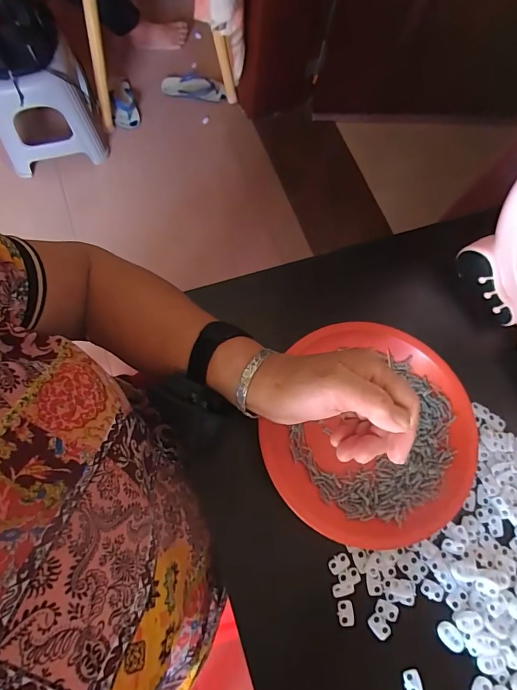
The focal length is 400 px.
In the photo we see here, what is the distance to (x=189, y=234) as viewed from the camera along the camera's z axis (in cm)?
169.5

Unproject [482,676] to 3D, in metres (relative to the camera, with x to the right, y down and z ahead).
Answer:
(0.183, 0.271, 0.347)

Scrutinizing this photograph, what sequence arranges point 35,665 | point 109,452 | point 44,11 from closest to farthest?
point 35,665 → point 109,452 → point 44,11

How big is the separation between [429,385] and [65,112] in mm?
1230

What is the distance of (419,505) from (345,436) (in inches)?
4.58

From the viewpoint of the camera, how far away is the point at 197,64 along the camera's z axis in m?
1.455

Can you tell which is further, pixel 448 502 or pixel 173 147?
pixel 173 147

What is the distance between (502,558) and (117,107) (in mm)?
1539

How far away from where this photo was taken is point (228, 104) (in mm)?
1446

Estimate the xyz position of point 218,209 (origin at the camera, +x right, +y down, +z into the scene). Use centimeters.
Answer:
(-17.1, -56.8, 164.7)

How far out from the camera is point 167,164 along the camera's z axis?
5.015 feet

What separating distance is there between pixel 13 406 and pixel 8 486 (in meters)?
0.048

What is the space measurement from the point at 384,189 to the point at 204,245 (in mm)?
770

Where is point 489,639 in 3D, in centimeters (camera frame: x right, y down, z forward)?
(19.1, 24.5, 35.2)

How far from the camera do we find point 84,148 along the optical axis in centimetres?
120.7

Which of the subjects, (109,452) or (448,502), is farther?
(448,502)

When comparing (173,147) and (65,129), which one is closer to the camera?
(65,129)

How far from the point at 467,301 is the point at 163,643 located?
1.391ft

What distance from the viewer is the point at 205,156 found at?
1548 millimetres

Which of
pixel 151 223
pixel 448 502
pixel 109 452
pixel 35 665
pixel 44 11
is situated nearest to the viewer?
pixel 35 665

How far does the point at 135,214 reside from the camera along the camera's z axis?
1.610m

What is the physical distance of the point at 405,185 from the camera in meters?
1.586

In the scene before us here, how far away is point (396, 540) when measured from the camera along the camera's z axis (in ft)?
1.150
